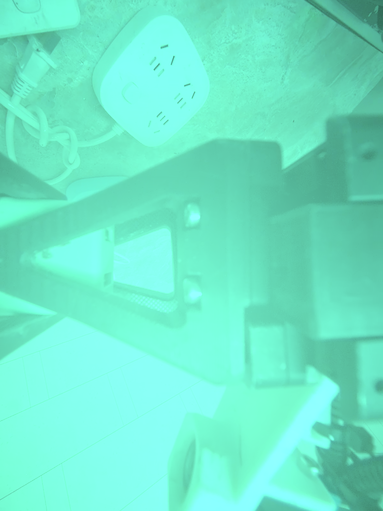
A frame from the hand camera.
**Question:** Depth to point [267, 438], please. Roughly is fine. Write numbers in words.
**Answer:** Eight centimetres.

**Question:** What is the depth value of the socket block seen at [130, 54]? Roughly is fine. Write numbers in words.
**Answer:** Eighteen centimetres.

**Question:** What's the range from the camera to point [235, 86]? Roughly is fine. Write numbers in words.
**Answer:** Twenty-nine centimetres.

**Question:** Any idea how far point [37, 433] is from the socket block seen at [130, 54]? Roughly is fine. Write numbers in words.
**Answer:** Seventy-two centimetres.

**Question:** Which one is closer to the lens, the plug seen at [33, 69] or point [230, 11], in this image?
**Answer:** The plug seen at [33, 69].

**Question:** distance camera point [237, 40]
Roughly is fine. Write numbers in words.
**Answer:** Twenty-four centimetres.

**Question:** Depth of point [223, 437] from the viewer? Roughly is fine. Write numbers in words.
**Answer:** Nine centimetres.

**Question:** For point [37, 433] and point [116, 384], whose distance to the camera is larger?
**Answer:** Point [116, 384].

